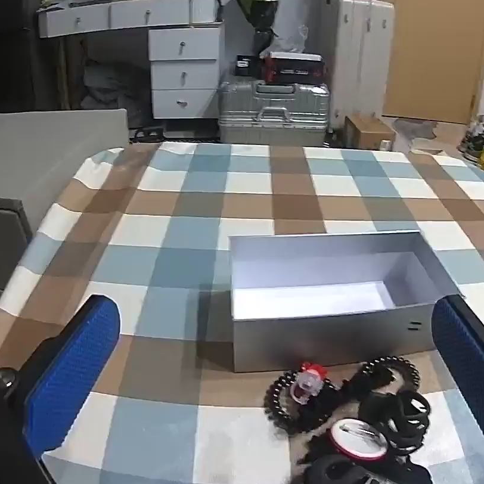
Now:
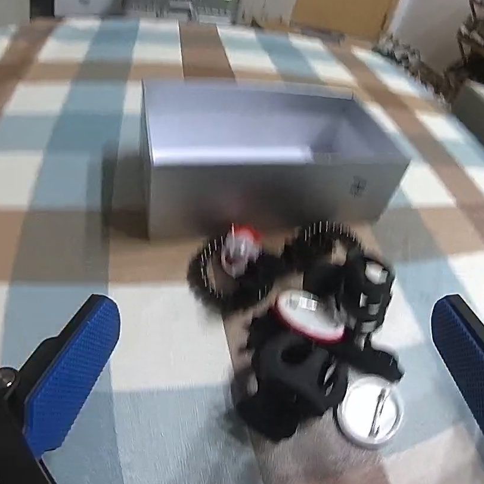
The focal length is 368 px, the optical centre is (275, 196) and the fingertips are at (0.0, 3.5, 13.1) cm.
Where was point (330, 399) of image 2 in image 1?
out of view
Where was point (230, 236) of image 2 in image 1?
[300, 373]
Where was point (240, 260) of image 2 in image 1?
[306, 392]
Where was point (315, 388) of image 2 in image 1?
out of view
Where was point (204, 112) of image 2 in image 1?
[286, 258]
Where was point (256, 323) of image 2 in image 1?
[314, 441]
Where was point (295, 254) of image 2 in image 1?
[352, 388]
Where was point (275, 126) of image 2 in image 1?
[351, 265]
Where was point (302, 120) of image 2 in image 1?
[375, 258]
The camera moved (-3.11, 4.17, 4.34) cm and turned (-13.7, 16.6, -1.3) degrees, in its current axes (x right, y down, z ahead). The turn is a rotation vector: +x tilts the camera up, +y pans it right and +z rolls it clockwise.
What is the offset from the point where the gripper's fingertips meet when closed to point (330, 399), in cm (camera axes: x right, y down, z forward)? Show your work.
Same point in image 1: out of view, so can't triangulate
Estimated depth ≈ 14.7 cm
Right of the camera ≈ 2.5 cm
Down from the camera ≈ 9.2 cm
Offset = (right, down, depth) - fingertips = (2.5, 9.2, 14.7) - (0.0, 3.5, 13.1) = (2.5, 5.7, 1.6) cm
Would the fingertips close on that exact spot? no
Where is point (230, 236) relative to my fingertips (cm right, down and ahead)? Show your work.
Same point in image 1: (300, 373)
Lens distortion: too large to triangulate
Estimated depth ≈ 22.1 cm
Right of the camera = (x - centre x) * depth / focal length = (230 - 275) * 22.1 / 368 = -2.7 cm
Down from the camera = (y - centre y) * depth / focal length = (236 - 196) * 22.1 / 368 = 2.4 cm
Offset = (right, down, depth) - fingertips = (-2.7, 2.4, 22.1) - (0.0, 3.5, 13.1) = (-2.7, -1.1, 9.0) cm
Would the fingertips close on that exact spot? no
